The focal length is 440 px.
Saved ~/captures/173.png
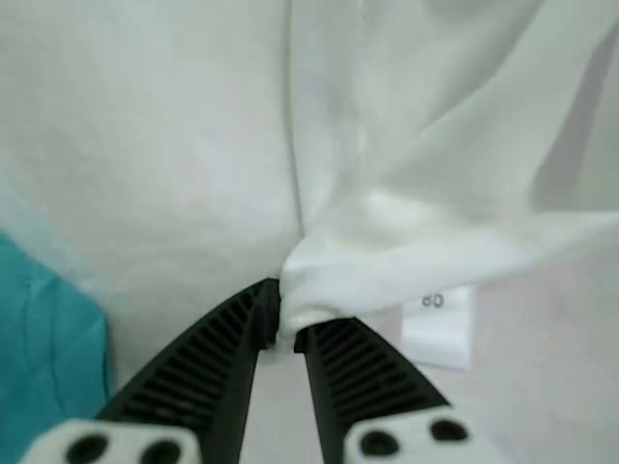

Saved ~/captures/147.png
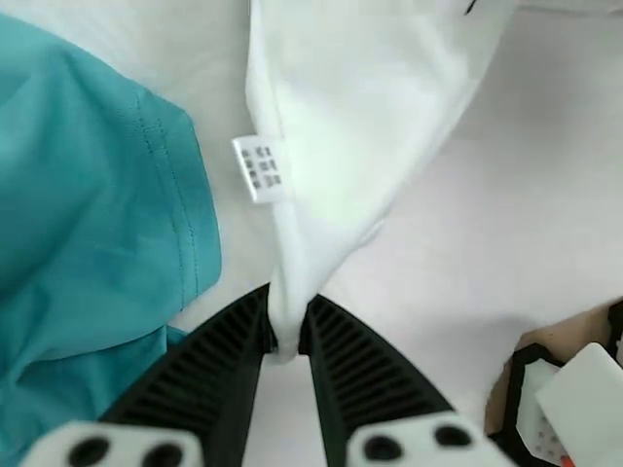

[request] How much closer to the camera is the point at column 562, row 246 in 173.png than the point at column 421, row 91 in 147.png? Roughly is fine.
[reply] 0.04 m
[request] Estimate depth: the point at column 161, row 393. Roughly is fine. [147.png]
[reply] 0.09 m
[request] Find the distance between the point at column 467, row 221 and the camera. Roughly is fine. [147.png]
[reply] 0.21 m
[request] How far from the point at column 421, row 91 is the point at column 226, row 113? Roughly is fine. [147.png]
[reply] 0.08 m
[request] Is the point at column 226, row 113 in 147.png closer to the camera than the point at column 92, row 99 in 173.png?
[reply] no
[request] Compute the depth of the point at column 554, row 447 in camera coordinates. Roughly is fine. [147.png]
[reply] 0.23 m
